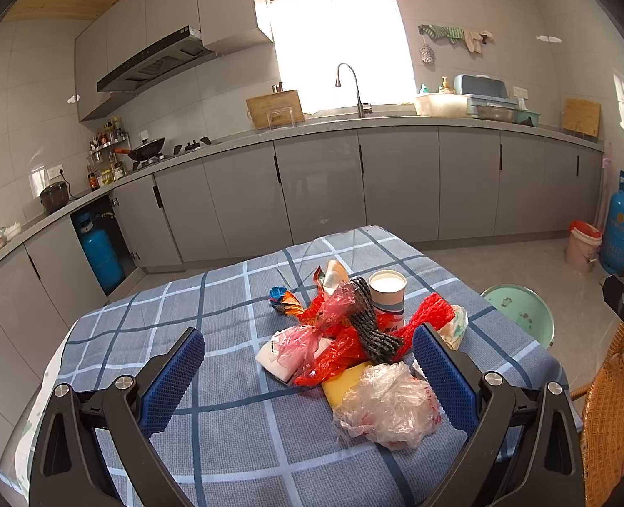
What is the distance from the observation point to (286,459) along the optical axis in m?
0.211

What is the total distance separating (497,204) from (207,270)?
1889mm

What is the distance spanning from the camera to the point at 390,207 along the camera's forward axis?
4.325ft

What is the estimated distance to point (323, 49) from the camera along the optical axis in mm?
1364

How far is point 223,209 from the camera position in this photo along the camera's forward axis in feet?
4.646

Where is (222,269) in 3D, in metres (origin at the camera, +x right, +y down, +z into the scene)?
(-0.217, 0.039, 0.600)

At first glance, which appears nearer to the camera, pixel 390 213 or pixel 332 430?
pixel 332 430

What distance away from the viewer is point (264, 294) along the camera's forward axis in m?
0.484

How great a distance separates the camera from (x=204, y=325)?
429mm

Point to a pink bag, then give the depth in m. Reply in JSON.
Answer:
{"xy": [309, 336], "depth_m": 0.283}

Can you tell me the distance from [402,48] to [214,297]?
1.905m

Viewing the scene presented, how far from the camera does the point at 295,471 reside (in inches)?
7.70

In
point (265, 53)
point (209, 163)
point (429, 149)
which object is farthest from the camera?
point (265, 53)

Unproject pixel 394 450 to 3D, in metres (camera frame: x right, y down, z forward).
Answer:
(0.088, 0.207, 0.201)

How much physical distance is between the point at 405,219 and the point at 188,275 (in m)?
1.425

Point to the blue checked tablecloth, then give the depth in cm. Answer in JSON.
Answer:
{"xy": [234, 440], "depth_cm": 23.4}

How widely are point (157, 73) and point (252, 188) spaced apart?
1414 mm

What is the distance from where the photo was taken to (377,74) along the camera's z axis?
141.7 cm

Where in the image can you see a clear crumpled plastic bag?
(386, 404)

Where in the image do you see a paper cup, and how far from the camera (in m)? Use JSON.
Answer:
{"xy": [388, 292], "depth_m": 0.317}

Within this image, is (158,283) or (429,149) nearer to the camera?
(429,149)
